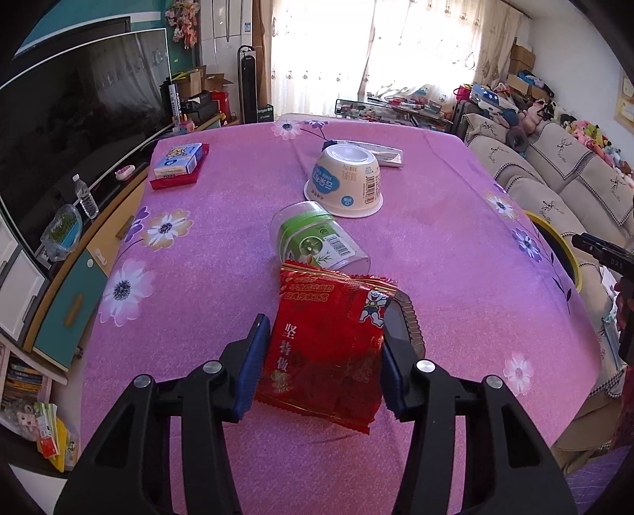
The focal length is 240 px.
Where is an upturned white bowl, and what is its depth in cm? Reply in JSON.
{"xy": [345, 180], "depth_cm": 23.0}
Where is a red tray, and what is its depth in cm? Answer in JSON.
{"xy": [176, 182], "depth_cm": 27.9}
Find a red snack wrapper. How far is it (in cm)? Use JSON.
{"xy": [329, 341], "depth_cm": 10.4}
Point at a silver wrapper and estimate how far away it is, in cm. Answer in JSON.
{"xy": [384, 155], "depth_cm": 32.6}
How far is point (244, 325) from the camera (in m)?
0.168
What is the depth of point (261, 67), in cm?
189.0
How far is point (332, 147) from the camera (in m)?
0.247
